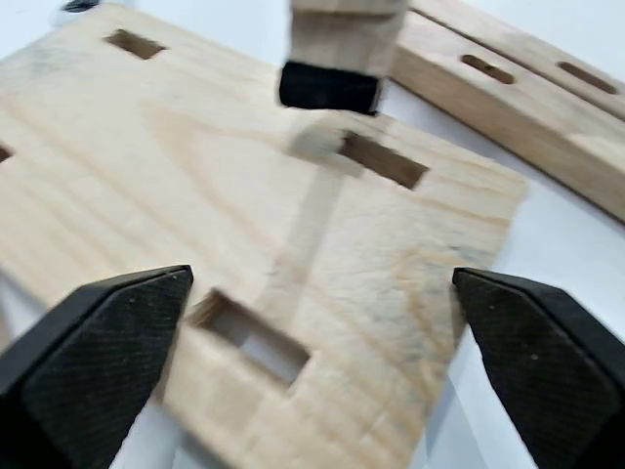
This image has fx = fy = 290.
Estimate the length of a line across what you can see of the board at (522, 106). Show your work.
Real span ≈ 4.3 cm
Endpoints: (500, 143), (540, 77)
Span in the image = √((540 − 500)² + (143 − 77)²) = 77 px
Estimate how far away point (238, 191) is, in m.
0.105
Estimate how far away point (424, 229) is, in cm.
10.8
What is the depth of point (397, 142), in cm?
12.8
